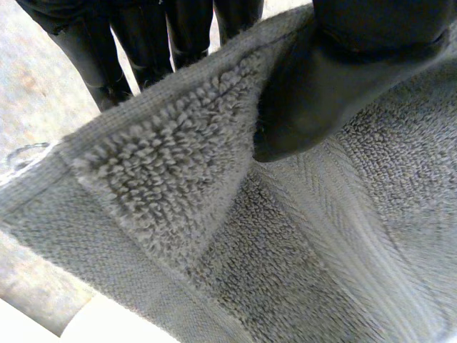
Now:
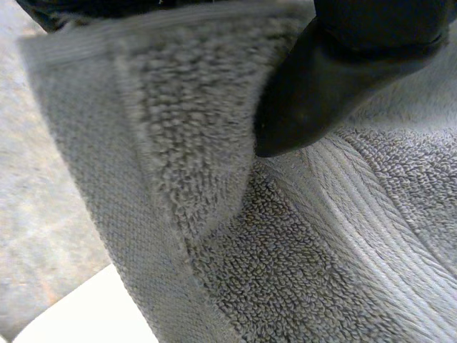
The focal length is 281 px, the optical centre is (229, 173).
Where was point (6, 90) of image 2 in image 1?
[17, 133]
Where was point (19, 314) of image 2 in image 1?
[62, 314]
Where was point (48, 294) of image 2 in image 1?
[83, 295]
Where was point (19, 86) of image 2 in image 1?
[27, 127]
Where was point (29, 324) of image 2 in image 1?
[72, 321]
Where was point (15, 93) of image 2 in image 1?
[25, 134]
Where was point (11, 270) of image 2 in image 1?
[49, 280]
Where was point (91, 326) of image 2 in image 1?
[120, 316]
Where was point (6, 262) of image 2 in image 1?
[44, 274]
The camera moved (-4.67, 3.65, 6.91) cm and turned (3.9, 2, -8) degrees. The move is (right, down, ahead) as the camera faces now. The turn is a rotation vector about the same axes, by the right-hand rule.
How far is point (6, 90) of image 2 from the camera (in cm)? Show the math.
In image 1: (17, 133)
Lens distortion: small
Without the rotation = (17, 133) rotated by (-3.9, -2, 8) degrees = (10, 121)
Disparity in y = 121 - 90 = 31 px
Pixels from centre = 121 - 173 = -52 px
Depth = (focal length * move down - pixels from centre * move ahead) / disparity = (281 * 3.65 - (-52) * 6.91) / 31 = (1025.65 - (-359.32)) / 31 = 1384.97 / 31 = 44.7 cm
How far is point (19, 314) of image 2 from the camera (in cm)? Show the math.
In image 1: (62, 314)
Lens distortion: small
Without the rotation = (62, 314) rotated by (-3.9, -2, 8) degrees = (22, 315)
Disparity in x = 22 - 19 = 3 px, too small to triangulate
Estimated depth ≈ 48.5 cm
